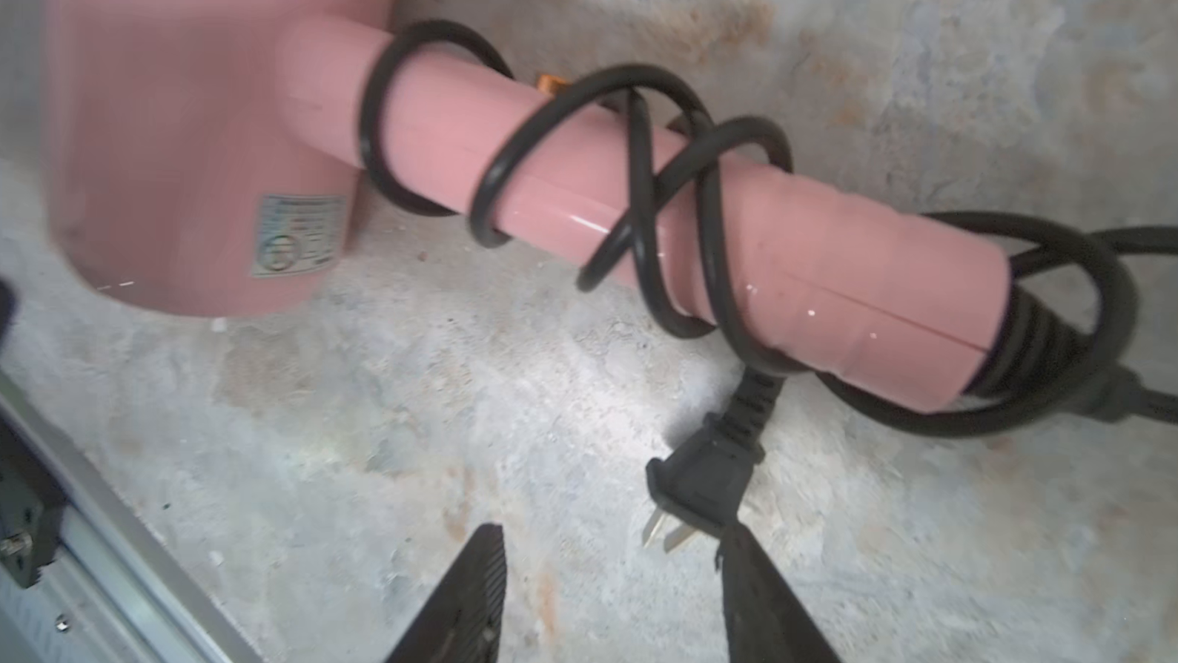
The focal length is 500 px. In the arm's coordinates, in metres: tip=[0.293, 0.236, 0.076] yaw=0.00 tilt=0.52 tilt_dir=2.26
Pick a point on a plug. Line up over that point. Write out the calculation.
Plug: at (697, 484)
Spot straight below the gripper: (666, 451)
Offset right in the image ≈ 0.009 m
Offset up in the image ≈ -0.005 m
Image right, in the arm's axes = (cos(yaw), sin(yaw)) = (cos(0.00), sin(0.00)) = (1.000, 0.000)
Image up, in the arm's axes = (-sin(yaw), cos(yaw)) = (0.000, 1.000)
Move = offset right × image right + offset up × image up = 0.009 × (1.000, 0.000) + (-0.005) × (0.000, 1.000) = (0.009, -0.005) m
Goal = tip + move = (0.293, 0.236) + (0.009, -0.005) = (0.302, 0.231) m
Length of the move = √(0.009² + (-0.005)²) = 0.010 m
Lined up already (within 0.02 m)? 0.010 < 0.02, so yes
